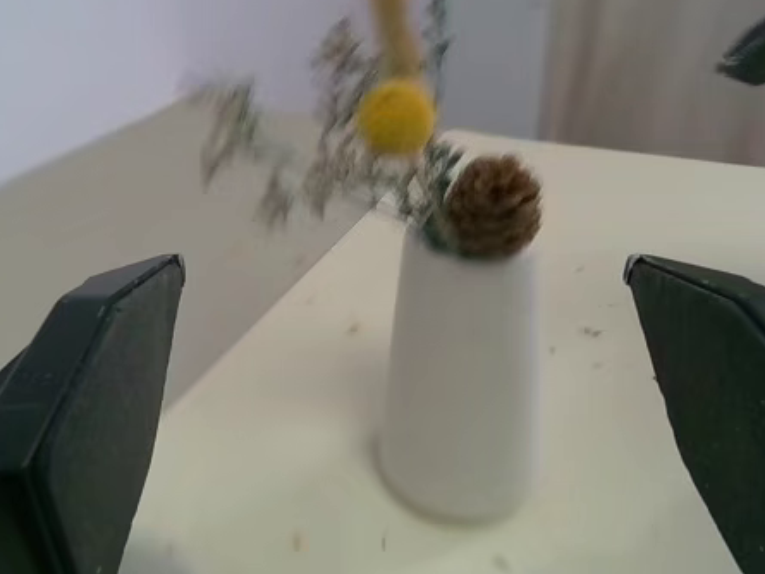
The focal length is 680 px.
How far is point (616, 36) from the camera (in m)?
1.25
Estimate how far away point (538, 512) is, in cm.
32.3
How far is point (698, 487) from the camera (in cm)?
8.6
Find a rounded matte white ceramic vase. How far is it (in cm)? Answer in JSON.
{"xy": [461, 420], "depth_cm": 29.9}
